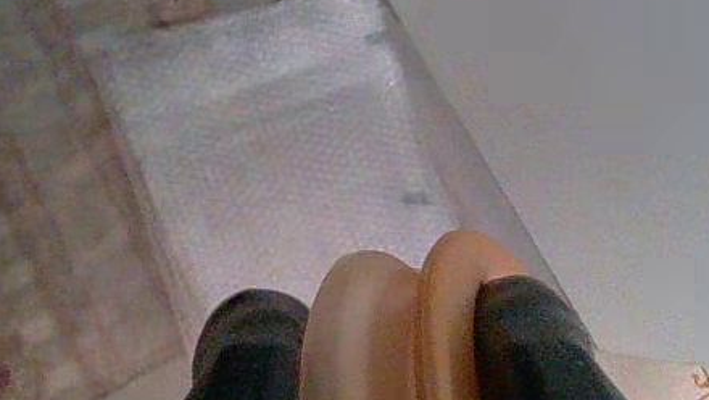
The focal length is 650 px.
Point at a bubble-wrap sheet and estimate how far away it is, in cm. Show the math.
Pixel: (266, 121)
Edge pixels: (150, 194), (412, 108)
Size in pixels = sqrt((412 - 150)^2 + (194 - 108)^2) = 276 px
Real size ≈ 27.4 cm
Distance from the camera = focal length * real size / size in pixels = 650 * 27.4 / 276 = 64.5 cm
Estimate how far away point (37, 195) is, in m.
0.628
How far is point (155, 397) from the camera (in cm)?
63.8
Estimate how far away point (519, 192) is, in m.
0.648
